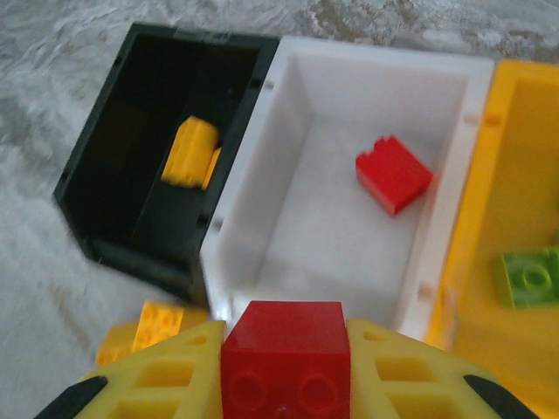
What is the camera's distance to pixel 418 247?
189 mm

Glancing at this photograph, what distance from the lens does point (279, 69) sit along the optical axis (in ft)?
0.673

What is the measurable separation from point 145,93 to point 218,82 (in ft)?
0.191

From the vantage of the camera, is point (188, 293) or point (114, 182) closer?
point (188, 293)

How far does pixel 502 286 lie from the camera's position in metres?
0.198

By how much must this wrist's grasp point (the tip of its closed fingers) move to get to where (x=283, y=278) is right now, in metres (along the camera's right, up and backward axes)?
(0.001, -0.015, -0.158)

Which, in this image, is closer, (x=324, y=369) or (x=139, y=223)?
(x=324, y=369)

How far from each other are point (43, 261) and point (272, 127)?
0.263m

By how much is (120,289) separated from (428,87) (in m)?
0.276

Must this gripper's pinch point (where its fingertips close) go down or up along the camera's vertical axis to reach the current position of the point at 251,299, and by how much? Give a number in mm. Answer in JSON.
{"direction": "down", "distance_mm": 21}

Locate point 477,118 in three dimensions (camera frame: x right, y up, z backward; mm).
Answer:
(97, 45, -168)

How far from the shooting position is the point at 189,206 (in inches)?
11.27

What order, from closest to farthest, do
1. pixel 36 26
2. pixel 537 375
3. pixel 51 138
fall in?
pixel 537 375, pixel 51 138, pixel 36 26

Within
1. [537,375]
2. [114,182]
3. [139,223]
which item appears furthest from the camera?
[139,223]

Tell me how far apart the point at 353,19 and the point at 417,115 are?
0.126 meters

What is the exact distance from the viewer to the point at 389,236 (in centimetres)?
23.9

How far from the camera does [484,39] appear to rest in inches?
10.13

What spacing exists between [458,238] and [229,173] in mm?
124

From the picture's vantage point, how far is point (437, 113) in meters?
0.213

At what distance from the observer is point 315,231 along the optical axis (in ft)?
0.831

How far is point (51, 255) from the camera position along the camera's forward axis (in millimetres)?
316

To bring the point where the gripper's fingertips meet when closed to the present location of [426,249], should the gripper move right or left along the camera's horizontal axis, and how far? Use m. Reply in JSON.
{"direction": "right", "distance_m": 0.067}

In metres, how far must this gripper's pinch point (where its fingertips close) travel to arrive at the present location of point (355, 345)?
0.025

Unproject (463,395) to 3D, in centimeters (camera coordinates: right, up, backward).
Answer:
(3.0, -3.1, -5.6)

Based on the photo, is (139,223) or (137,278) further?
(139,223)

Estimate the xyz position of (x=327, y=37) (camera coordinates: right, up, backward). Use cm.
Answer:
(4.0, 15.0, -29.5)

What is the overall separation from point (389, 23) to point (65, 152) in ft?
1.086
